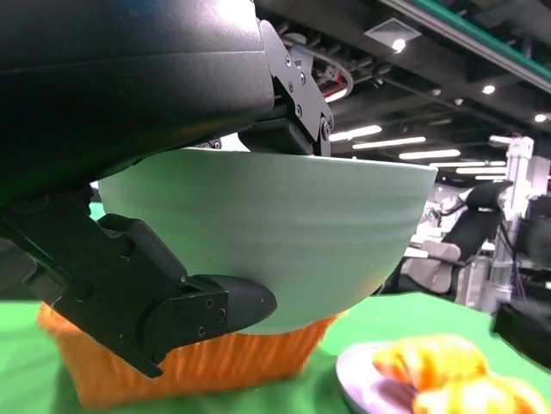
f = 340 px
<question>Estimate the distance from the camera to the basket located at (199,363). [inches] No need to be exact. Digits only.</question>
<answer>12</answer>
<question>So how much further back is the point at (350,15) than the point at (260,184), then, in inches? No need to be exact. Digits only.</question>
<answer>125</answer>
<question>Which one is closer up, the point at (83,346) or the bowl located at (284,234)?</question>
<answer>bowl located at (284,234)</answer>
<question>Need to know the nearer one: the point at (526,202) or the point at (253,353).</question>
<answer>point at (253,353)</answer>
